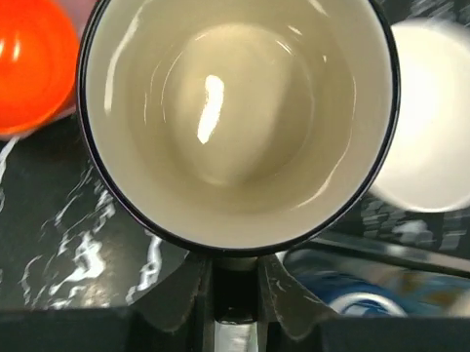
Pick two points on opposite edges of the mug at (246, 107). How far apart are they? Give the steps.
Actual span ≈ 8.4 cm
Edge pixels: (85, 107), (390, 107)
Span in pixels = 390 - 85 = 305 px
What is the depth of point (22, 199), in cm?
32.2
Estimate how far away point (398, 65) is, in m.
0.104
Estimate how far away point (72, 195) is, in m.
0.328
